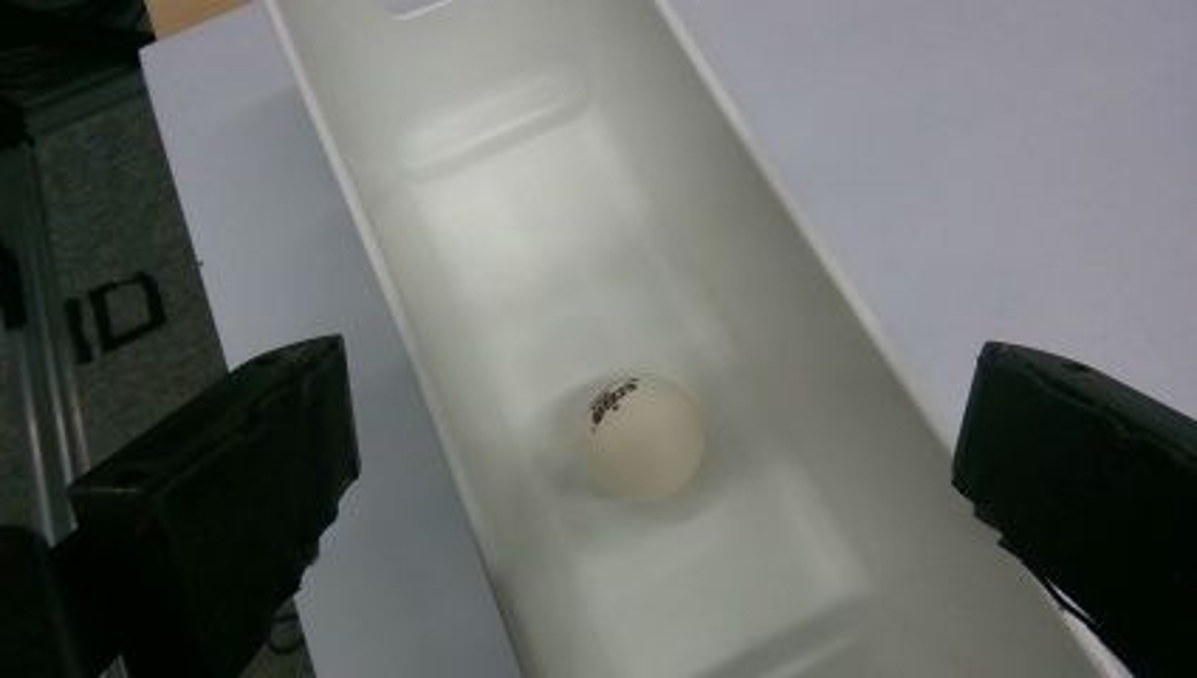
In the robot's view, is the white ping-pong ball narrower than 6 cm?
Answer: yes
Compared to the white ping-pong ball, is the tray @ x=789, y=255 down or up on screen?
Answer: up
